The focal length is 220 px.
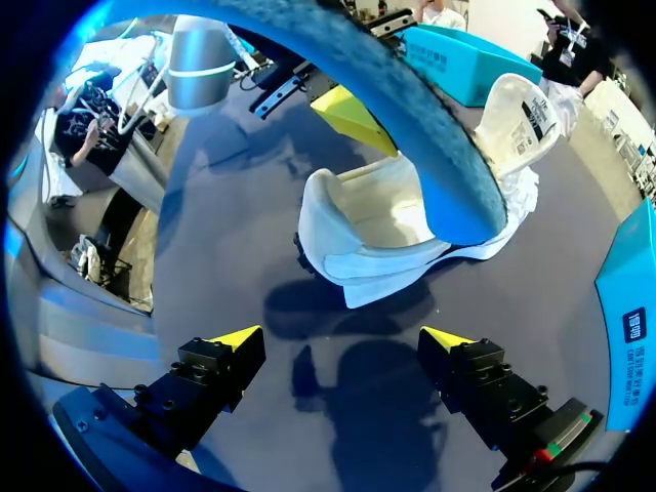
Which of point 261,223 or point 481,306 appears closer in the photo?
point 481,306

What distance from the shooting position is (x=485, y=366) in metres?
0.064

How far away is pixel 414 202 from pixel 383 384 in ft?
0.556

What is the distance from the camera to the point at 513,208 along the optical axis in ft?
0.527

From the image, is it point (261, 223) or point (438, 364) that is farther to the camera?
point (261, 223)

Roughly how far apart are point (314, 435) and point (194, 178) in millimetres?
433

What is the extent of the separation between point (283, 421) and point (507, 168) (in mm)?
293

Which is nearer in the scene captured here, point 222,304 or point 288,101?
point 222,304

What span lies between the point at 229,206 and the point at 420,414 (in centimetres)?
34.1

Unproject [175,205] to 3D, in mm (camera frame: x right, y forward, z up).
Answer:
(-299, 297, 84)

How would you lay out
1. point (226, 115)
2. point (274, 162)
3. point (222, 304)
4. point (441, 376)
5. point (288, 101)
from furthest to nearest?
1. point (226, 115)
2. point (288, 101)
3. point (274, 162)
4. point (222, 304)
5. point (441, 376)

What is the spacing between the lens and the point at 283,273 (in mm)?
222

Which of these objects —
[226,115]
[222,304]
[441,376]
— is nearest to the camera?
[441,376]

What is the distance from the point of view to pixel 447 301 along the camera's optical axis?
7.44 inches

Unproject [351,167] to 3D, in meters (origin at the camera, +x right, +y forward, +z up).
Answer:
(0.012, 0.269, 0.112)

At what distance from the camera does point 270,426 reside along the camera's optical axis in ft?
0.515

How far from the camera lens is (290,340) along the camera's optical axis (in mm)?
193

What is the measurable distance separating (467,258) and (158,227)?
479 millimetres

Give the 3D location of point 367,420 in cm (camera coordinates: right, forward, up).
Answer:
(2.4, 15.4, -15.6)

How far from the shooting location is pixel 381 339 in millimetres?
184

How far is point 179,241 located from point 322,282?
0.782ft

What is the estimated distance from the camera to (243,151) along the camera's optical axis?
12.63 inches

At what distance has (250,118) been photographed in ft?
1.222
